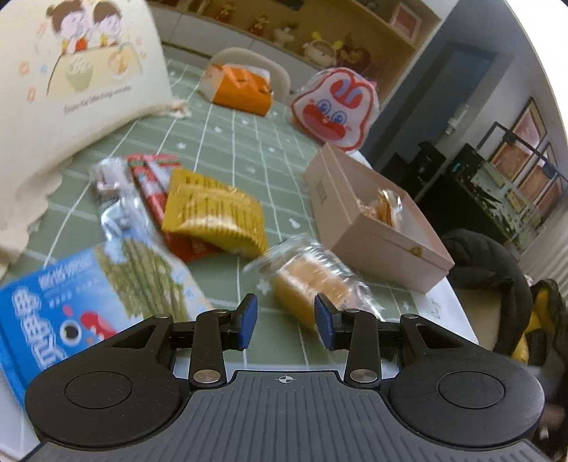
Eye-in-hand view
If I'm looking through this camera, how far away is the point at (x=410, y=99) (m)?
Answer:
The depth is 2.725 meters.
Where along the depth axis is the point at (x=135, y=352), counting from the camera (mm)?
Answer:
The depth is 64 millimeters.
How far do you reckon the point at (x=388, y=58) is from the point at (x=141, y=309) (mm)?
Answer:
Approximately 1883 millimeters.
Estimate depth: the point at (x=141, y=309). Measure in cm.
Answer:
13.7 centimeters from the camera.
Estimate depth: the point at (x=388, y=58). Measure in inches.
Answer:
Maybe 53.9 inches.
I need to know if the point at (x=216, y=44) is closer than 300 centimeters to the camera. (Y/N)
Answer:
Y
